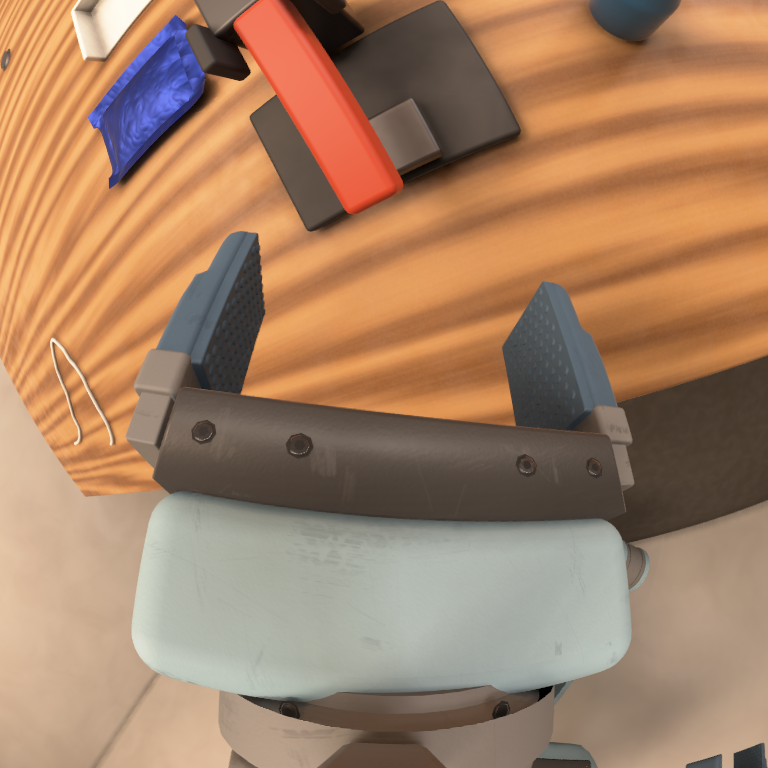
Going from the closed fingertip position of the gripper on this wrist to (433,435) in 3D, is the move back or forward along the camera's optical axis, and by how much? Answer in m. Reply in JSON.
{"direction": "back", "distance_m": 0.058}

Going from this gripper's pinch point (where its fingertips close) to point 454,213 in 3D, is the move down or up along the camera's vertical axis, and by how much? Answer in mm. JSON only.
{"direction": "up", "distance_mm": 94}

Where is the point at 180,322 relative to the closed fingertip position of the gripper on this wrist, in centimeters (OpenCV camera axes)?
(-5.4, 1.7, -4.6)

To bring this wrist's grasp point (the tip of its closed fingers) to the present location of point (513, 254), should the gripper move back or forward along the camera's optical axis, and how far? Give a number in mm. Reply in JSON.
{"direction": "forward", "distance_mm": 126}

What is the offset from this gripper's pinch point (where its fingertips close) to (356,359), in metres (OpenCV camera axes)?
(-0.030, 0.009, 0.212)

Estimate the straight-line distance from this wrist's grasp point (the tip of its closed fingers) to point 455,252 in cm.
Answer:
16.2

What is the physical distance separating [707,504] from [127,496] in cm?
303.7

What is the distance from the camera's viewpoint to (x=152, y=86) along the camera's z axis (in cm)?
23.8

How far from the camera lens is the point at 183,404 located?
0.063 m

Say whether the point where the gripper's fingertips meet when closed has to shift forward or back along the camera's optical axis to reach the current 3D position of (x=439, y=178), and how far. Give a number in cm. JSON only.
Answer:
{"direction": "forward", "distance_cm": 11.5}

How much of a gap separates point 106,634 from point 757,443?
3304 mm

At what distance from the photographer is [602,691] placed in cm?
79.8

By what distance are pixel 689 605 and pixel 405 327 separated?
1498 millimetres

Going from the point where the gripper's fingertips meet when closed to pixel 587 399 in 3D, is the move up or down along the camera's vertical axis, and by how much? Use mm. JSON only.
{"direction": "down", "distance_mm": 36}

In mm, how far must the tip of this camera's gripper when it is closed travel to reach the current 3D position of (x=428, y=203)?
165

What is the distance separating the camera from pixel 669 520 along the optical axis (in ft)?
3.785

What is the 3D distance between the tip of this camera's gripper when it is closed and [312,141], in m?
0.098

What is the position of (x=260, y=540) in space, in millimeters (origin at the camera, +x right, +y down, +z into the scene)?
(-19, 24, 52)

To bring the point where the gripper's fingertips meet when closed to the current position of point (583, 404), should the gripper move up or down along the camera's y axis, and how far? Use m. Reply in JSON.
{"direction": "down", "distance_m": 0.037}

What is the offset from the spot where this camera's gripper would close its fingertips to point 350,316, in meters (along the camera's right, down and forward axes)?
(-0.034, -0.027, 0.193)
